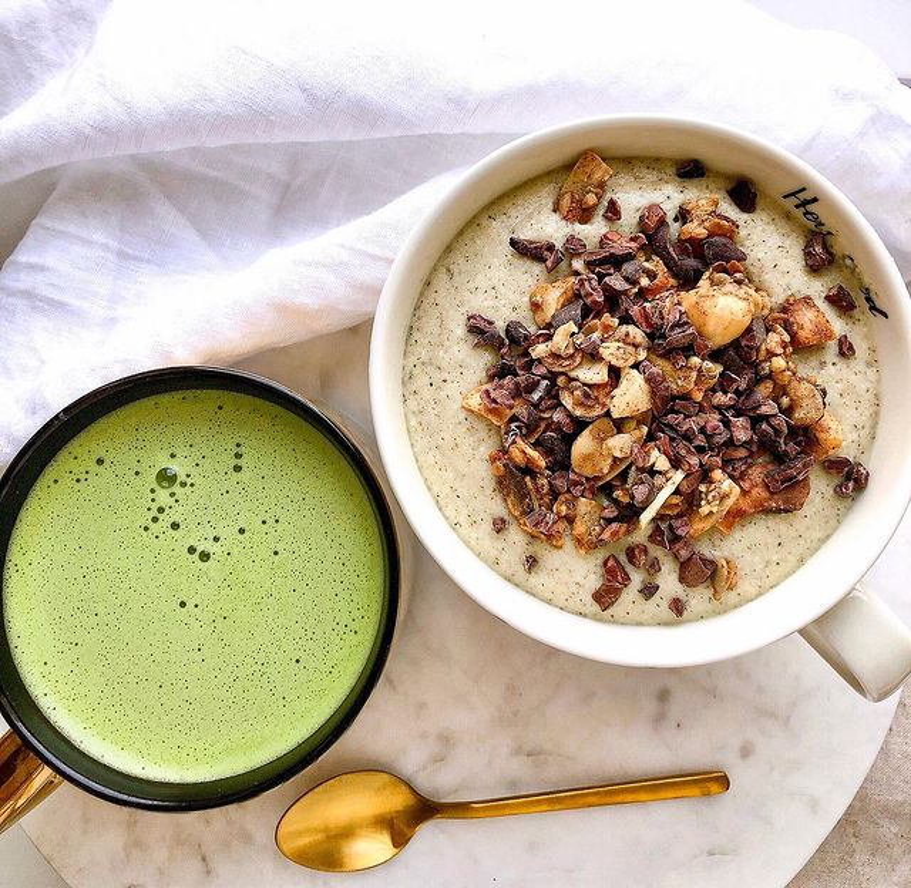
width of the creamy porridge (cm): 11
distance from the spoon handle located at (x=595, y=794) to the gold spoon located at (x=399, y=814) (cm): 5
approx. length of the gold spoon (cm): 12
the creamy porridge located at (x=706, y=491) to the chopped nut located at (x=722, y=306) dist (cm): 4
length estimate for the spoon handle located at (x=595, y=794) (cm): 8
